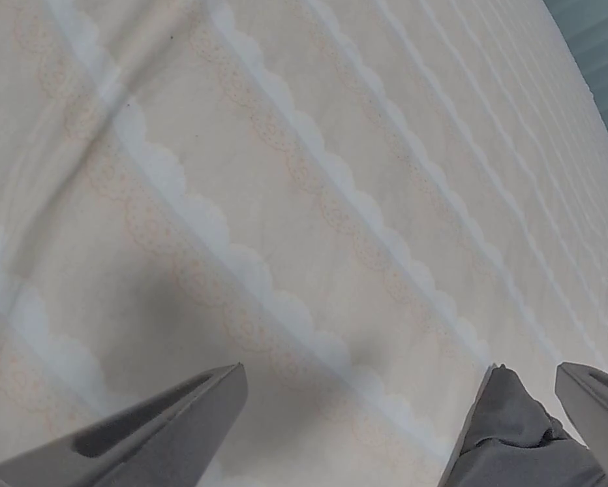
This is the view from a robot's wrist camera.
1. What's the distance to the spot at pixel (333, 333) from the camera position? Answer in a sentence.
The camera sees the spot at pixel (333, 333) at a depth of 171 millimeters.
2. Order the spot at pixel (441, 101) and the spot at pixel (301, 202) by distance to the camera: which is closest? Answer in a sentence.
Of the spot at pixel (301, 202) and the spot at pixel (441, 101), the one nearer the lens is the spot at pixel (301, 202).
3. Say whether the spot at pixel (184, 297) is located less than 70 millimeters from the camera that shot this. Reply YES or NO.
NO
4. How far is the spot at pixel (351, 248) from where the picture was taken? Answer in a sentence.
Judging by eye, the spot at pixel (351, 248) is 186 millimeters from the camera.
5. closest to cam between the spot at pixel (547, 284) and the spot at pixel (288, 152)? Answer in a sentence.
Depth-wise, of the spot at pixel (547, 284) and the spot at pixel (288, 152), the nearer is the spot at pixel (288, 152).
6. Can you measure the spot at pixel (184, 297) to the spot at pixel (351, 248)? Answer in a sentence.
The distance from the spot at pixel (184, 297) to the spot at pixel (351, 248) is 89 millimeters.
